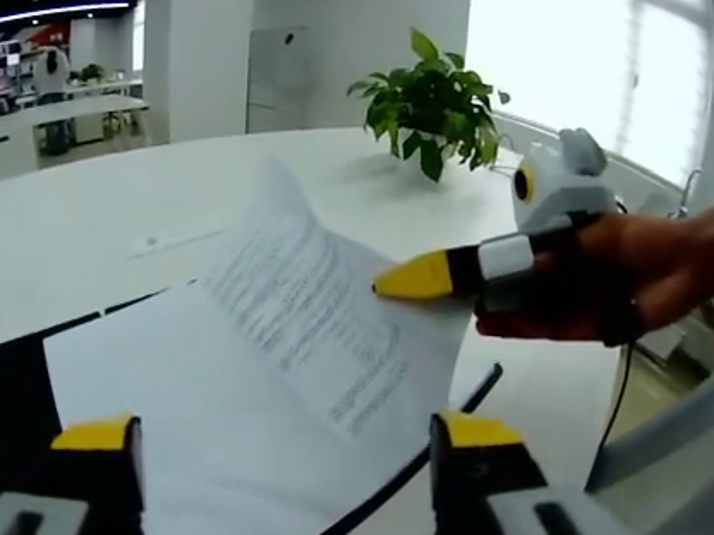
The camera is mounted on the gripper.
> Which one is deeper in the image, the spot at pixel (x=169, y=492) or the spot at pixel (x=270, y=379)?
the spot at pixel (x=270, y=379)
> Estimate the distance that separates the spot at pixel (x=95, y=371) and the spot at pixel (x=167, y=24). Give it in metres.
2.791 m
> quick check: the spot at pixel (x=335, y=492) or the spot at pixel (x=95, y=371) closer to cam?
the spot at pixel (x=335, y=492)
